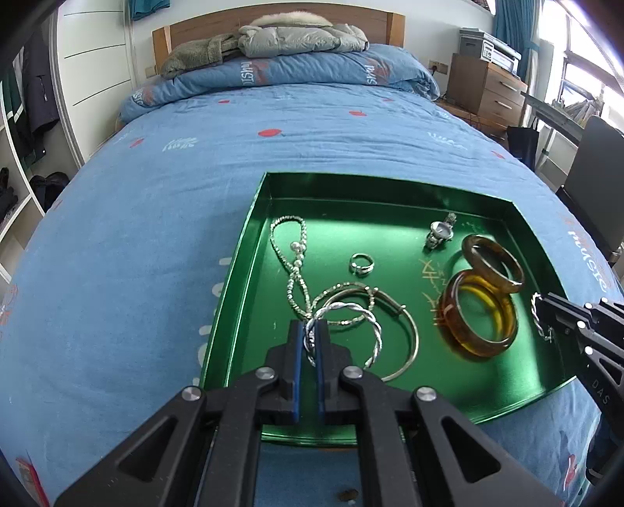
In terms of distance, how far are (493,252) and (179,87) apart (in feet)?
3.88

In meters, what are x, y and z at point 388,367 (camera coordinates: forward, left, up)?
(0.135, -0.050, -0.066)

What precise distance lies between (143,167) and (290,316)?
1.287ft

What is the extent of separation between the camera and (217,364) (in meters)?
0.12

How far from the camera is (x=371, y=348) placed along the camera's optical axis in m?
0.14

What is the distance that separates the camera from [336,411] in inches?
2.55

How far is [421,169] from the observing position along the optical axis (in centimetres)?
30.9

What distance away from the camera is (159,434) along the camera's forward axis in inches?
1.79

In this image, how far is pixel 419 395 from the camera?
0.06 meters

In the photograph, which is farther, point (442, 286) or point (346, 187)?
point (346, 187)

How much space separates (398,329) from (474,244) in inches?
4.82

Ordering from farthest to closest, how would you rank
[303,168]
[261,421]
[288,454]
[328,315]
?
[303,168]
[328,315]
[288,454]
[261,421]

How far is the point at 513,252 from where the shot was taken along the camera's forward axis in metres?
0.20

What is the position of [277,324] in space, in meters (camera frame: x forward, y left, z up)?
(0.156, 0.021, -0.041)

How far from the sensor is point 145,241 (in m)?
0.21

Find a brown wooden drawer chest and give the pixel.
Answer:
[487, 88]

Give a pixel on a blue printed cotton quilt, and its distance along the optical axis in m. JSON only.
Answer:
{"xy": [163, 218], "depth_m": 0.231}

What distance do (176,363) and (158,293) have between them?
0.07 m

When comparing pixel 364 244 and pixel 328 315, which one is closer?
pixel 328 315

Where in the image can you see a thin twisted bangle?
[351,332]
